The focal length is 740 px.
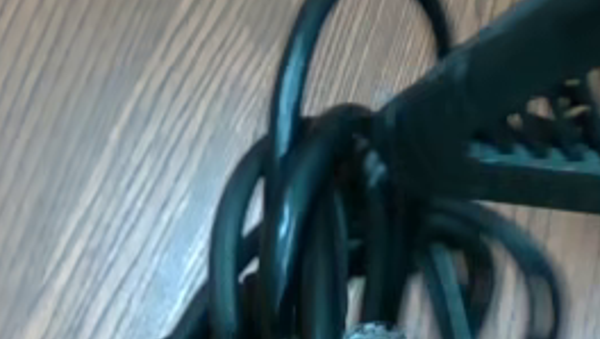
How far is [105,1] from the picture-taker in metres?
0.433

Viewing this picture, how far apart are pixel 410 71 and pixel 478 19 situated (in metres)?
0.051

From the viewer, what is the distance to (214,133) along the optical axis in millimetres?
408

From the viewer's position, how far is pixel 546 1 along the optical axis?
94 mm

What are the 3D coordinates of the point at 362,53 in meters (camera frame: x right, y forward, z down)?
(0.036, 0.415, -0.066)

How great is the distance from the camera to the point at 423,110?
0.112 metres

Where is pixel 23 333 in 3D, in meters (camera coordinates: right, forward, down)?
(-0.139, 0.387, 0.082)

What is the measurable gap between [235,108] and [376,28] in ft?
0.303

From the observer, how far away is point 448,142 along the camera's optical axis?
114mm

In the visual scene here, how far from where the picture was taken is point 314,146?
106mm

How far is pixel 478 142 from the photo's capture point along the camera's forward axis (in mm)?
114

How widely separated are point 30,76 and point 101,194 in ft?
0.272

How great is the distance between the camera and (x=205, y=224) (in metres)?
0.395

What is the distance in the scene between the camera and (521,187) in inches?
4.51

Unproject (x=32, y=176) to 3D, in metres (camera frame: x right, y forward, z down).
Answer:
(-0.144, 0.408, 0.003)

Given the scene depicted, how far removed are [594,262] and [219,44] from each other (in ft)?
0.771

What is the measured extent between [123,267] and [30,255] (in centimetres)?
5.0

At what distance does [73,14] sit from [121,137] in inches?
3.26
